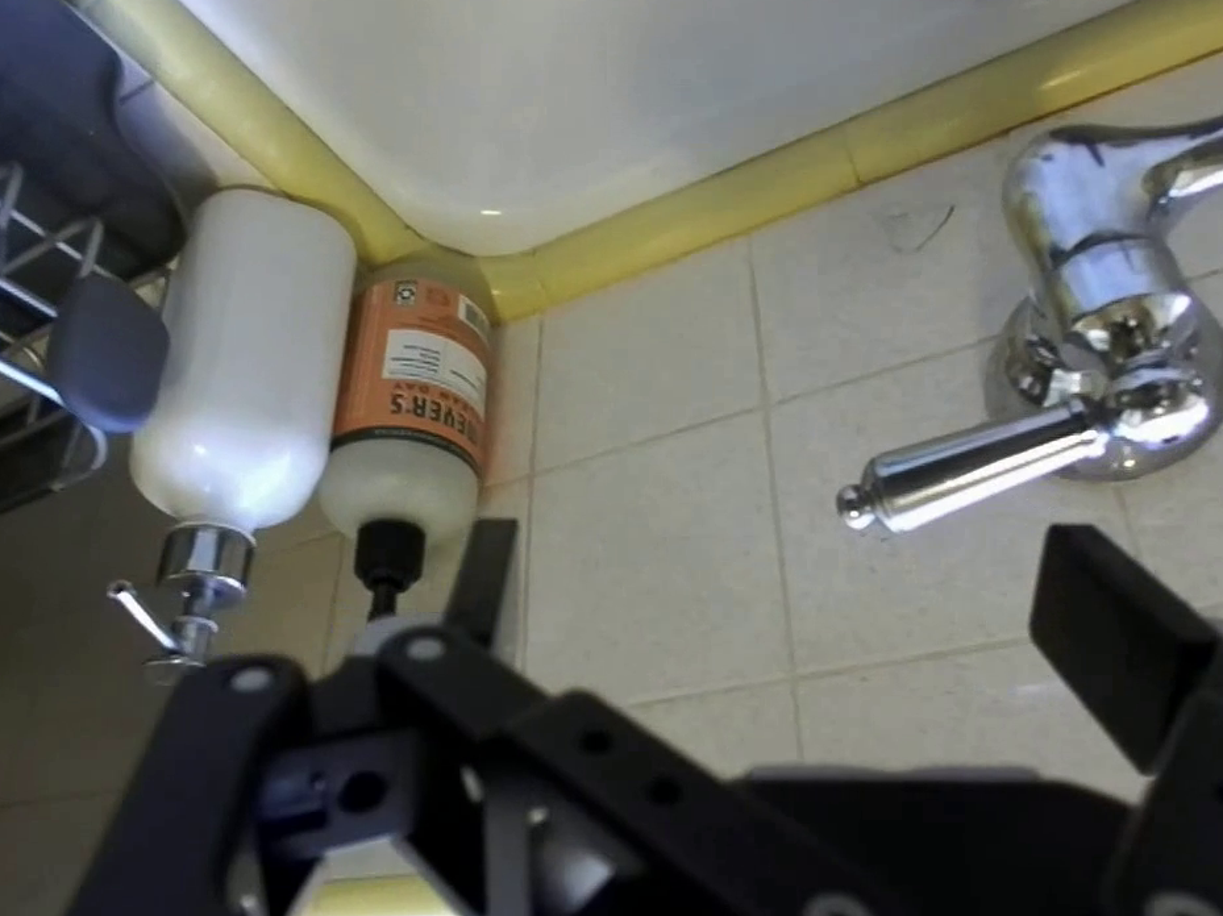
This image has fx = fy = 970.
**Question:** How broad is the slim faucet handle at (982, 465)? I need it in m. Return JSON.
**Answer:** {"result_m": 0.017}

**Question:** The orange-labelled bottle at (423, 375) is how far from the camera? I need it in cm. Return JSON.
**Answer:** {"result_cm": 40.6}

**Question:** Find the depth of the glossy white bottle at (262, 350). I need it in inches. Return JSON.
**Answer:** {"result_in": 14.4}

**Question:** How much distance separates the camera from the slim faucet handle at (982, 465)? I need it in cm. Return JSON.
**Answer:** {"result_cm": 22.4}

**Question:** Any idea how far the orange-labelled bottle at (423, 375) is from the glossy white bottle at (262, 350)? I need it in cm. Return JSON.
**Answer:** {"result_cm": 6.7}

